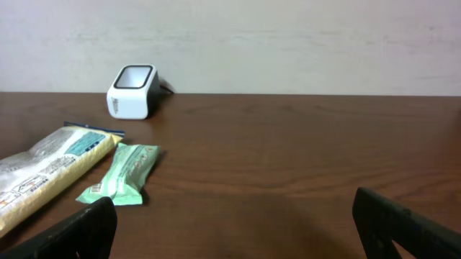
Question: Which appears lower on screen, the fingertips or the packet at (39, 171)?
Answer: The fingertips

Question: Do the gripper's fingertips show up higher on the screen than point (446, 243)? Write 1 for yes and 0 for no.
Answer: 1

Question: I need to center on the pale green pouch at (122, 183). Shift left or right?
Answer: Left

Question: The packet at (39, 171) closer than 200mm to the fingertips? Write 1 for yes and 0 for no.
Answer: 0

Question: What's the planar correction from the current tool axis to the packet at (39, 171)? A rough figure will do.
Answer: Left 0.25m; down 0.11m

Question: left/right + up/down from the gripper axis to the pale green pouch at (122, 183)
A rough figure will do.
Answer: Left 0.13m; down 0.11m

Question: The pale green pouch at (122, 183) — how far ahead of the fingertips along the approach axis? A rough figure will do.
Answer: 0.16m

